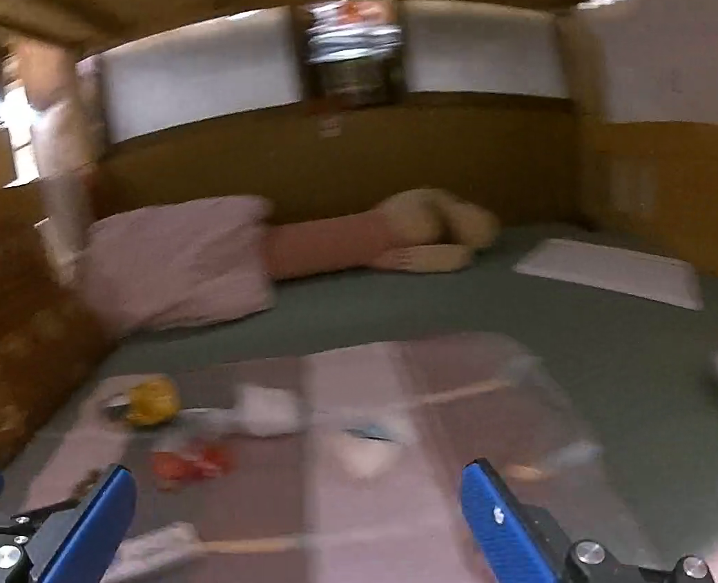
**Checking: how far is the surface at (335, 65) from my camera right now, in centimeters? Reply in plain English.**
The camera sees the surface at (335, 65) at a depth of 150.3 centimeters.

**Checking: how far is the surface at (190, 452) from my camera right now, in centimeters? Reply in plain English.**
The camera sees the surface at (190, 452) at a depth of 45.6 centimeters.

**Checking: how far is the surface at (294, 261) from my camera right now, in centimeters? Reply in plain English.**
The camera sees the surface at (294, 261) at a depth of 114.4 centimeters.

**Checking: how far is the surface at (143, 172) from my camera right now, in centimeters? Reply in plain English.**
The camera sees the surface at (143, 172) at a depth of 135.3 centimeters.

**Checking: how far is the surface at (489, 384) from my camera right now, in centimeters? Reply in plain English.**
The camera sees the surface at (489, 384) at a depth of 59.4 centimeters.

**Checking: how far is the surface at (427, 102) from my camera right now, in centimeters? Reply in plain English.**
The camera sees the surface at (427, 102) at a depth of 145.4 centimeters.

